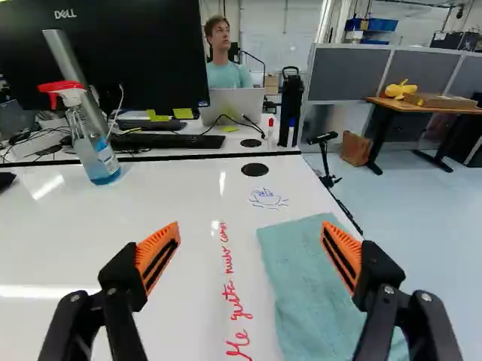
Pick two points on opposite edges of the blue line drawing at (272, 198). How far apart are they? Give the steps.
Actual span ~ 9.2 cm
Endpoints: (251, 195), (286, 201)
Apparent span = sqrt((286 - 251)**2 + (201 - 195)**2) = 36 px
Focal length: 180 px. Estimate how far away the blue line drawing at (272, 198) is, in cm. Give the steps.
Depth = focal length * actual span / apparent span = 180 * 9.2 / 36 = 46.0 cm
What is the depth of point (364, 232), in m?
1.35
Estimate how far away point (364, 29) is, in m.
3.95
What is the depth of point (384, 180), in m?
1.91
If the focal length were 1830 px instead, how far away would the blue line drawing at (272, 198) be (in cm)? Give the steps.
Depth = focal length * actual span / apparent span = 1830 * 9.2 / 36 = 467.7 cm
